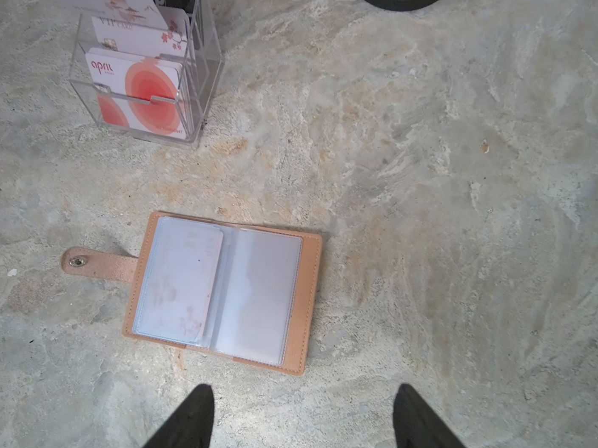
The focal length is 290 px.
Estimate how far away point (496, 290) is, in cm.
23.6
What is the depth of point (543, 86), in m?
0.27
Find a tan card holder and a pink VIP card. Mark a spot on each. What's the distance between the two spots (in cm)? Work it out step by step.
Tan card holder: at (223, 280), depth ~ 24.9 cm
Pink VIP card: at (138, 77), depth ~ 24.6 cm
Offset across the image ~ 17.9 cm
Depth offset = 24.9 - 24.6 = 0.3 cm
Total distance = sqrt(offset across the image**2 + depth offset**2) = sqrt(17.9**2 + 0.3**2) = 17.9 cm
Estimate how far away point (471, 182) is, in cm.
25.4
